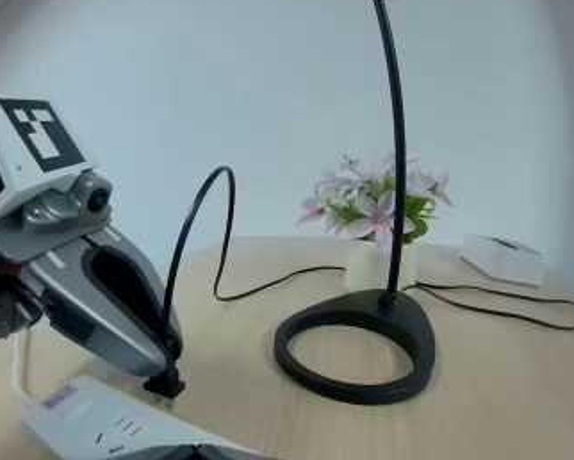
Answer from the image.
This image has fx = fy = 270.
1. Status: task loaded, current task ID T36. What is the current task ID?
The current task ID is T36.
2. Is the point at (25, 125) more in the foreground than the point at (405, 307)? Write 1 for yes and 0 for no.
1
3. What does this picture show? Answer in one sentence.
It shows a gripper holding a plug near a power strip on a wooden table, with a black stand and a pot of flowers nearby.
4. Looking at this photo, what's the depth of the plug located at (163, 384) (cm)? Leave out the unit.
13.8
5. what's the real distance the point at (54, 241) to the plug located at (163, 384)
Give it in cm. Leave out the unit.
11.5
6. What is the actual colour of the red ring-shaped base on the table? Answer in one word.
Black
7. Out of the point at (223, 434) and the point at (387, 400), which one is the farther away?
point at (387, 400)
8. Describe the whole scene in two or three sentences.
A grey robot gripper on the left holds a black plug just above a white power strip on a light wooden table. A black stand with a ring-shaped base and a thin upright pole is in the middle, with a cable trailing across the table. Behind it are pink and white flowers in a pale pot, a small white object on the right, and a plain pale wall.
